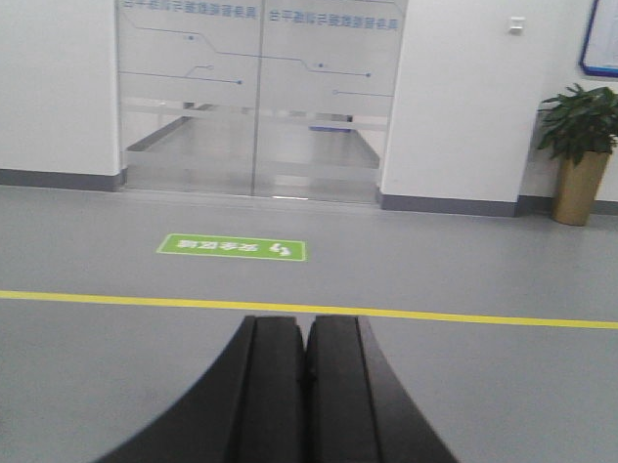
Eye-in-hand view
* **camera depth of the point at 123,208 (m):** 2.86
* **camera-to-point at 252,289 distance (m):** 2.04
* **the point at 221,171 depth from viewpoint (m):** 3.20
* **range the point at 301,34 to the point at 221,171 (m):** 1.01
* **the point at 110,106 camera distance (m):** 2.94
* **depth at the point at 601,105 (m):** 2.95
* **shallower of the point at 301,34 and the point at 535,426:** point at 535,426
